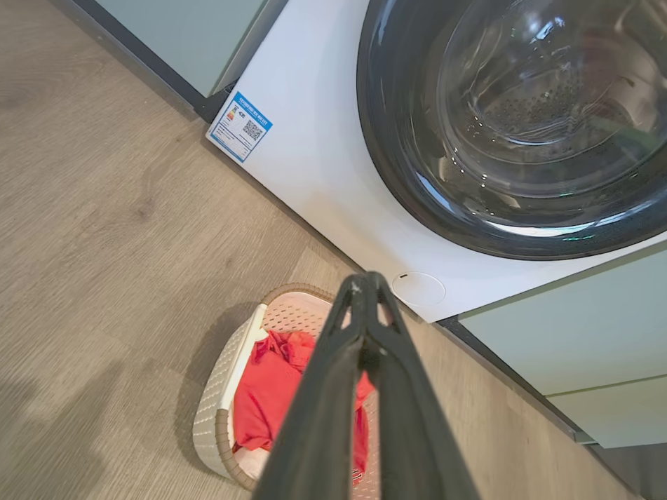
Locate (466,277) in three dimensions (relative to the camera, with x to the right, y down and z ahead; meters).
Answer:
(0.252, 0.052, 0.631)

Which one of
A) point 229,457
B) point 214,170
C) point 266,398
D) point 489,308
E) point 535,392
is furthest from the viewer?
point 535,392

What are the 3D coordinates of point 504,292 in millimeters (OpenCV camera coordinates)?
(329, 83, 633)

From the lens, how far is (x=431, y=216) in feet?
1.681

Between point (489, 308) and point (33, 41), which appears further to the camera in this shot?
point (489, 308)

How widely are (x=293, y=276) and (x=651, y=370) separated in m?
0.830

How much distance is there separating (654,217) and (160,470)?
0.682 metres

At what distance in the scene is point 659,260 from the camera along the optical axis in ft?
1.603

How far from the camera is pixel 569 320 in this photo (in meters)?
0.648

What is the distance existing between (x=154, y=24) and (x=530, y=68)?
52.0cm

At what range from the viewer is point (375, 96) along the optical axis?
42.5 centimetres

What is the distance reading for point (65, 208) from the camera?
0.467 m

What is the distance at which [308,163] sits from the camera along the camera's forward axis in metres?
0.570

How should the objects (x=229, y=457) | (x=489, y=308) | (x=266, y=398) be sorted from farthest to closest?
(x=489, y=308)
(x=266, y=398)
(x=229, y=457)

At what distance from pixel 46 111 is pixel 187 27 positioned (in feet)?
0.750

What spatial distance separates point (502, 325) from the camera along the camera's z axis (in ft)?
2.370

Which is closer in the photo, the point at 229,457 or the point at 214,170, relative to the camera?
the point at 229,457

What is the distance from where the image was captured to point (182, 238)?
0.542 meters

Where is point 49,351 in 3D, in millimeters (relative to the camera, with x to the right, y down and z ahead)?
(-306, 110, 398)

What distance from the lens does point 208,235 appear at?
572mm

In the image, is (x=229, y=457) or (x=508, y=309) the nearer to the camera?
(x=229, y=457)

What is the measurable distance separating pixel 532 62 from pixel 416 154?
0.177m

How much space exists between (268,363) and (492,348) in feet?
1.889
